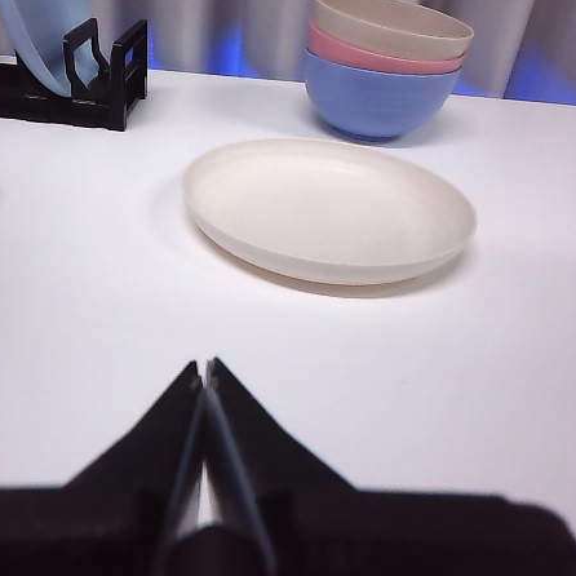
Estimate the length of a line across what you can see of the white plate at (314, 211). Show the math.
Real size: about 18.9 cm
Edge pixels: (184, 187), (469, 236)
Apparent size = sqrt((469 - 184)^2 + (236 - 187)^2) = 289 px
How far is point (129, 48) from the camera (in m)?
0.55
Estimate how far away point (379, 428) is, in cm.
26.2
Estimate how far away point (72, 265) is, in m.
0.35
